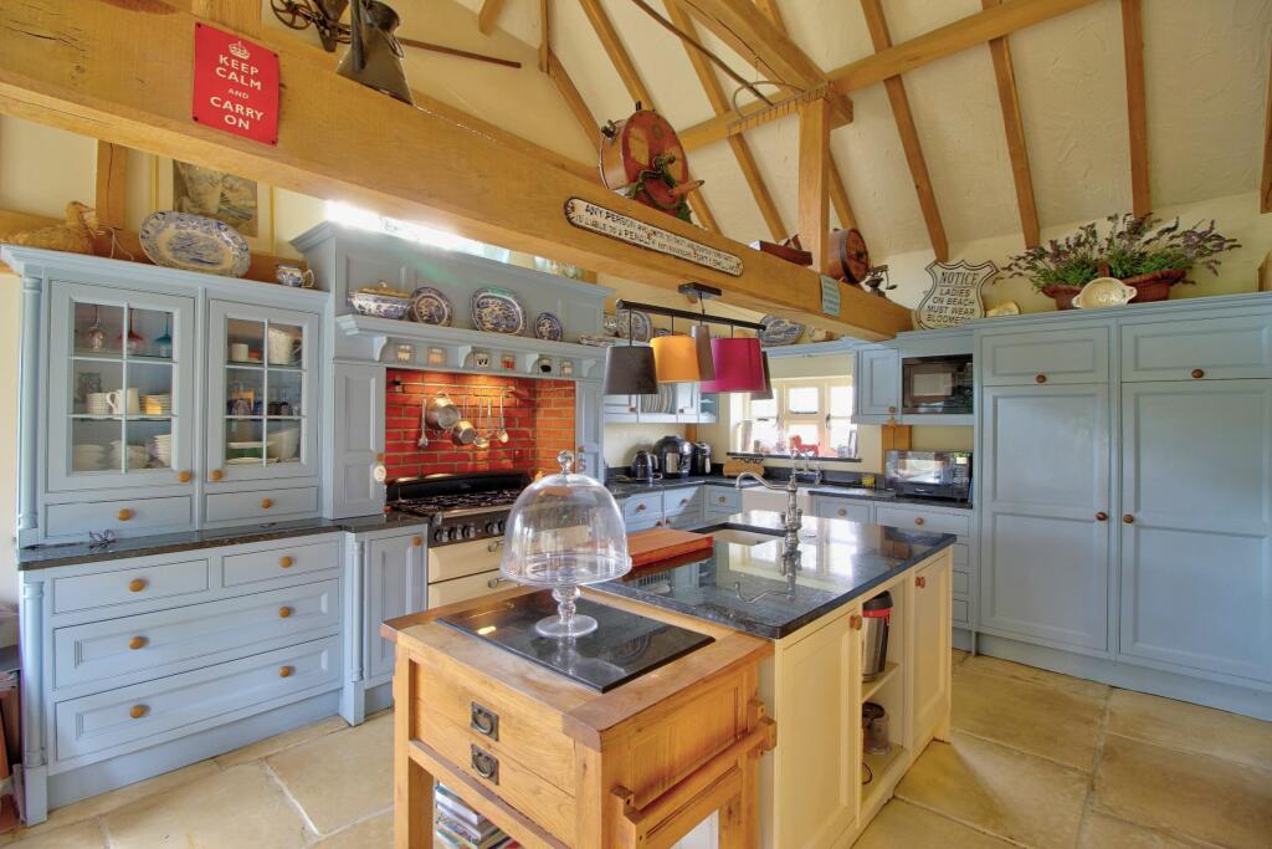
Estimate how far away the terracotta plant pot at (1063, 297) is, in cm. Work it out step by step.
Opposite edges: (1041, 290), (1080, 290)
True size: about 24.1 cm
Size in pixels = 1080 - 1041 = 39 px
Focal length: about 600 px
Depth = focal length * true size / size in pixels = 600 * 24.1 / 39 = 370.8 cm
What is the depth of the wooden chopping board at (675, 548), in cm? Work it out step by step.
Opposite edges: (630, 556), (710, 536)
True size: about 32.8 cm
Size in pixels = sqrt((710 - 630)^2 + (556 - 536)^2) = 82 px
Depth = focal length * true size / size in pixels = 600 * 32.8 / 82 = 240.0 cm
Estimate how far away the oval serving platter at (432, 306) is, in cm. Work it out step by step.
Opposite edges: (411, 309), (453, 309)
True size: about 23.4 cm
Size in pixels = 453 - 411 = 42 px
Depth = focal length * true size / size in pixels = 600 * 23.4 / 42 = 334.3 cm
